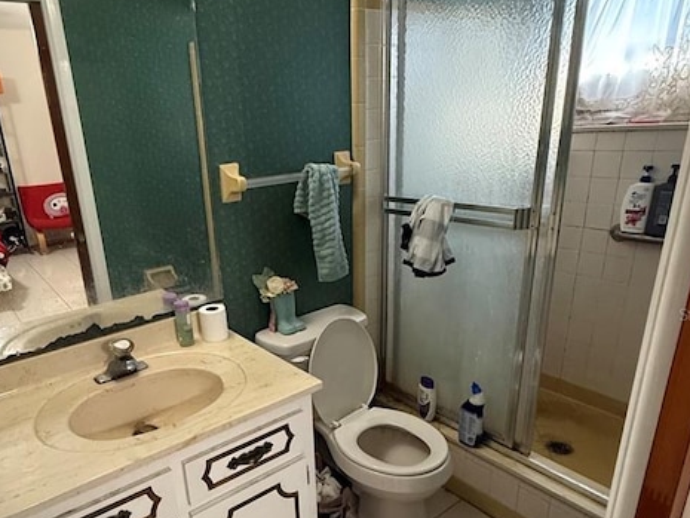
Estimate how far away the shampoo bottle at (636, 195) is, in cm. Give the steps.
Edges: (645, 165), (628, 235)
Real size ≈ 29.2 cm
Size in pixels = sqrt((645 - 628)^2 + (235 - 165)^2) = 72 px
Focal length ≈ 500 px
Depth = focal length * real size / size in pixels = 500 * 29.2 / 72 = 202.8 cm
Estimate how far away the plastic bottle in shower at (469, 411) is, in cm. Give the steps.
Edges: (473, 381), (471, 447)
Real size ≈ 25.0 cm
Size in pixels = sqrt((473 - 471)^2 + (447 - 381)^2) = 66 px
Depth = focal length * real size / size in pixels = 500 * 25.0 / 66 = 189.4 cm
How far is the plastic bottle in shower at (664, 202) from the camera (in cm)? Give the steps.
Edges: (673, 164), (657, 239)
Real size ≈ 30.6 cm
Size in pixels = sqrt((673 - 657)^2 + (239 - 164)^2) = 77 px
Depth = focal length * real size / size in pixels = 500 * 30.6 / 77 = 198.7 cm
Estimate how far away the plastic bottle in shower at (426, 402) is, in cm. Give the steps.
Edges: (426, 376), (426, 421)
Real size ≈ 18.5 cm
Size in pixels = 421 - 376 = 45 px
Depth = focal length * real size / size in pixels = 500 * 18.5 / 45 = 205.6 cm
